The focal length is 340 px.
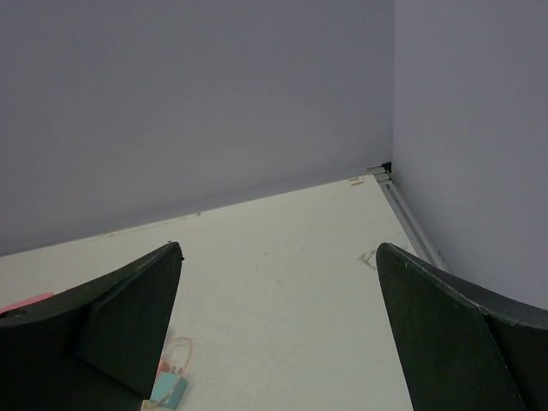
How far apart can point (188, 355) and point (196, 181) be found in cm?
41.7

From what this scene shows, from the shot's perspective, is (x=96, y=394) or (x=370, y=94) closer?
(x=96, y=394)

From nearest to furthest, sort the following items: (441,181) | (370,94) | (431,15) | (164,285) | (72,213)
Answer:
(164,285) → (431,15) → (441,181) → (370,94) → (72,213)

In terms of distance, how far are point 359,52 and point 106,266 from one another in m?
0.72

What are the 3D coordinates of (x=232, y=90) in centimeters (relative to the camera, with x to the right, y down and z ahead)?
(-8.6, -23.9, 71.1)

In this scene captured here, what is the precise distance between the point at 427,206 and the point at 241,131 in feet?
1.41

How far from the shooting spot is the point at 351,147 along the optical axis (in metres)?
0.82

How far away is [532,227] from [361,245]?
0.32m

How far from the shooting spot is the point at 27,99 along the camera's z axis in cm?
68.4

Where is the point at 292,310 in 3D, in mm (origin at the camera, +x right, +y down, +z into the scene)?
(32, 185, 598)

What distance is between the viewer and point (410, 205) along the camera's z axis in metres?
0.77

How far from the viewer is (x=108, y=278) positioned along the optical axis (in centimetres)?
10.3

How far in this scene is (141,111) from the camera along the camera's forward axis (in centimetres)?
72.1

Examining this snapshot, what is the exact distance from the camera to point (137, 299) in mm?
106

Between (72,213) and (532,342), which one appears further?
(72,213)

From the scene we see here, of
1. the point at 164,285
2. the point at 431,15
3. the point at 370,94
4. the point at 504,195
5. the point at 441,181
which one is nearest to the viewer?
the point at 164,285

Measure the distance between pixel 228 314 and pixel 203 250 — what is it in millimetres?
186

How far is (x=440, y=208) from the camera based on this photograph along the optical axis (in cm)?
63.6

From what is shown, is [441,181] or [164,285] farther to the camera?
[441,181]

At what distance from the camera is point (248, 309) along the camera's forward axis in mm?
618

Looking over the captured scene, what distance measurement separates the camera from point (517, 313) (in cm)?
7.0

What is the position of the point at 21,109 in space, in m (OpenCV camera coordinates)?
(-0.513, -0.195, 0.697)
